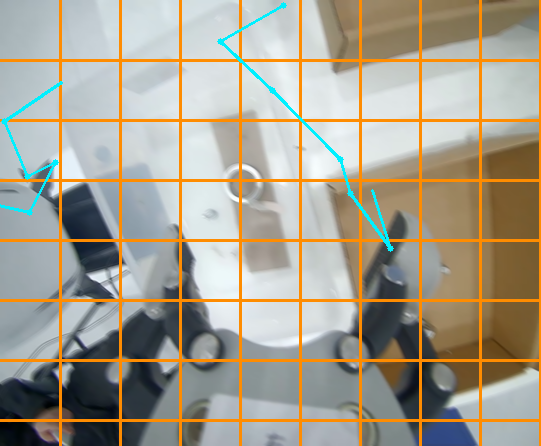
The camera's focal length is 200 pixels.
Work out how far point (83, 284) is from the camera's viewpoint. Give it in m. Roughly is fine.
approximately 0.73 meters

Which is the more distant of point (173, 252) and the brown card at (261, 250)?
the brown card at (261, 250)

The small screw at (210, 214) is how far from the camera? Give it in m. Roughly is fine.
approximately 0.28 meters

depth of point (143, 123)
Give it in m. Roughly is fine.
approximately 0.26 meters

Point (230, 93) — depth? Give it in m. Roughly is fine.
approximately 0.25 meters

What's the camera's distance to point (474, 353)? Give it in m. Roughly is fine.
approximately 0.28 meters

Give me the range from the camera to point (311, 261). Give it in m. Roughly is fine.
approximately 0.29 meters

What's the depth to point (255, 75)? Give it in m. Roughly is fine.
approximately 0.24 meters

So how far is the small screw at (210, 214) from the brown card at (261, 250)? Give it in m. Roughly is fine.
approximately 0.09 meters

